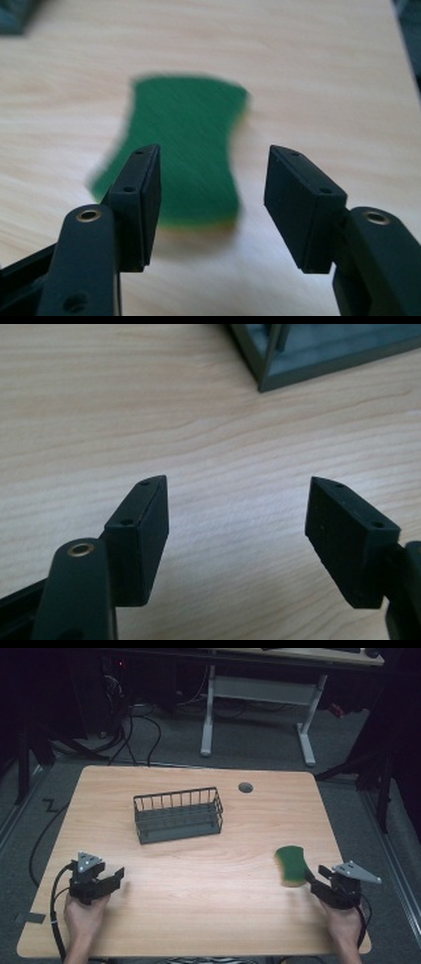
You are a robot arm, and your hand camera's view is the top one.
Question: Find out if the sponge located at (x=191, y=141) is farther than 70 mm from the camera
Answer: yep

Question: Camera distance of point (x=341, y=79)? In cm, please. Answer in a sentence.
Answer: Seen from the camera, point (x=341, y=79) lies at a depth of 23.1 cm.

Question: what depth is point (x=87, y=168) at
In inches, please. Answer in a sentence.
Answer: The camera sees point (x=87, y=168) at a depth of 6.9 in.

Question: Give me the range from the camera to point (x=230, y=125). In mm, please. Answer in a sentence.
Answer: Along the camera's viewing axis, point (x=230, y=125) is 162 mm out.

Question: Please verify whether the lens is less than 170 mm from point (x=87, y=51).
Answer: nope

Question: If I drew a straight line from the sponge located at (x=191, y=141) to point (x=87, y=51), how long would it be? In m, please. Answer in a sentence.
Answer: The segment joining the sponge located at (x=191, y=141) and point (x=87, y=51) has a length of 0.166 m.

